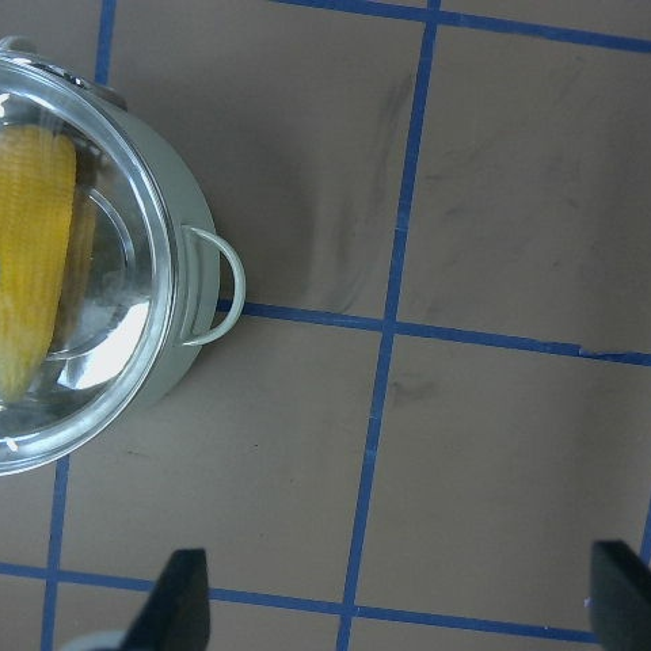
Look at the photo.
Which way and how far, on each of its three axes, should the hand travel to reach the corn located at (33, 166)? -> 8.1 in left, 5.3 in up and 9.4 in forward to get there.
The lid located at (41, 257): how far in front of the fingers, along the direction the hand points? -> 9.4 in along the approach axis.
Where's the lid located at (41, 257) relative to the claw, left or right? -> I'd say left.
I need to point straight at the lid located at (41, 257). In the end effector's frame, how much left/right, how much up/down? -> In the end effector's frame, pointing the fingers straight at the lid located at (41, 257) calls for a shift of 8.0 in left and 3.1 in up.
